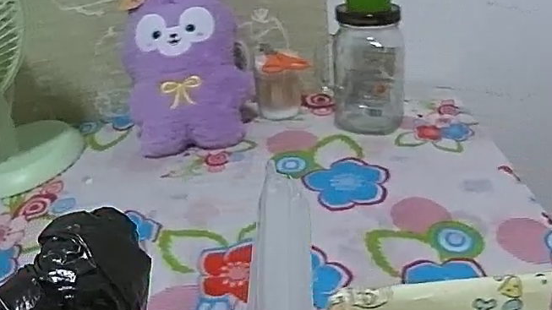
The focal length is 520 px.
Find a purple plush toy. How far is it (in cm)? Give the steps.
Position in the image: (191, 89)
Endpoints: (127, 70), (234, 55)
Size in pixels = √((234 − 127)² + (70 − 55)²) = 108 px
Physical size ≈ 12.3 cm
Depth = focal length × physical size / size in pixels = 520 × 12.3 / 108 = 59.2 cm
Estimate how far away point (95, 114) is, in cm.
69.4
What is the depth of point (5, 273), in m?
0.431
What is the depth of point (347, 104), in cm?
55.9
